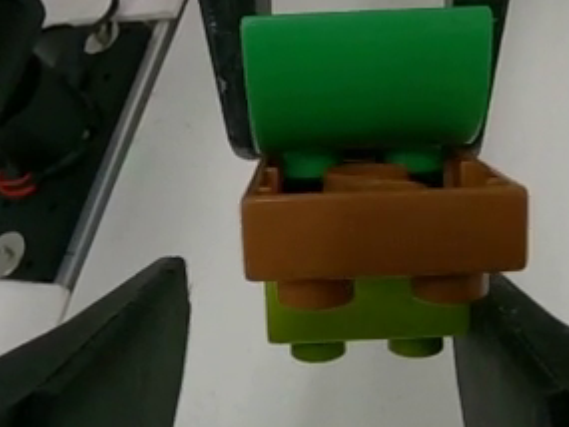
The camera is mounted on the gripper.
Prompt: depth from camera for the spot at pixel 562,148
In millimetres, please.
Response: 389 millimetres

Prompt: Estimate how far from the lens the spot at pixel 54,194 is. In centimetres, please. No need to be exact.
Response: 52 centimetres

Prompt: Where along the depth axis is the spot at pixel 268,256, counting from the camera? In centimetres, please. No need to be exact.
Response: 10 centimetres

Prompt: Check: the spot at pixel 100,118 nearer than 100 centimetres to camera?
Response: Yes

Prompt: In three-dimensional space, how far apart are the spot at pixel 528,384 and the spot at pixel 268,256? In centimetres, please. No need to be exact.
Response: 3 centimetres

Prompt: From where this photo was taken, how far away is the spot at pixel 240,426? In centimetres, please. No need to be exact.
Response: 39 centimetres

